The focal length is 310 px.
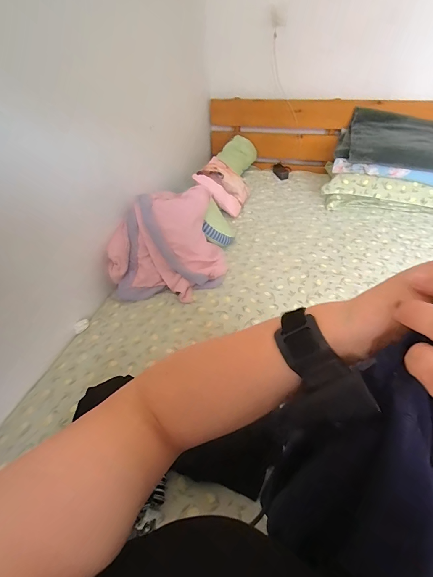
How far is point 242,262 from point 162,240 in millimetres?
357

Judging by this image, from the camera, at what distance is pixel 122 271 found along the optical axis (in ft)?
3.852

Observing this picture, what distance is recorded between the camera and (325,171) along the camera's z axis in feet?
6.258

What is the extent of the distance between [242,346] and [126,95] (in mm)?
1419

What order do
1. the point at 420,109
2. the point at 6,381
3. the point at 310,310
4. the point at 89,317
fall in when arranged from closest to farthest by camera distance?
1. the point at 310,310
2. the point at 6,381
3. the point at 89,317
4. the point at 420,109

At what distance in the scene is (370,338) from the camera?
0.734 ft

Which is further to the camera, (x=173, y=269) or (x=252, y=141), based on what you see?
(x=252, y=141)

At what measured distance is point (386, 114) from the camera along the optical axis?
5.196 feet

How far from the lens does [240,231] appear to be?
4.877ft

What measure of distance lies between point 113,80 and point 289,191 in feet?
3.323

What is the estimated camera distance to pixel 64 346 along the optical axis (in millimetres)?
1086

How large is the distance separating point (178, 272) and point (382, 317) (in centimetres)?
103.9

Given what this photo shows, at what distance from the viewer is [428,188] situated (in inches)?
58.28

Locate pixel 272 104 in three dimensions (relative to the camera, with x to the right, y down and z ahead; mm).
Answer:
(325, -1065, 1777)

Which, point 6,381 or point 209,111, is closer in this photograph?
point 6,381

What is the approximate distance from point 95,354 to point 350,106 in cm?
178.9

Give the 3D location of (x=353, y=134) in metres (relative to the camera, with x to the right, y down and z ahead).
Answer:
(0.710, -0.799, 1.589)

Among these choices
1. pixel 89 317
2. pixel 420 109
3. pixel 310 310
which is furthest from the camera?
pixel 420 109

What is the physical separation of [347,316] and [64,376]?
0.987 meters

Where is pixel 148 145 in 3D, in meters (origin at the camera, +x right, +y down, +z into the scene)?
(-0.336, -0.706, 1.509)

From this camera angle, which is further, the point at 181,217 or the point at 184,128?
the point at 184,128

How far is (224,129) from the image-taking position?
1905mm

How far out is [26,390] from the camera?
0.946m
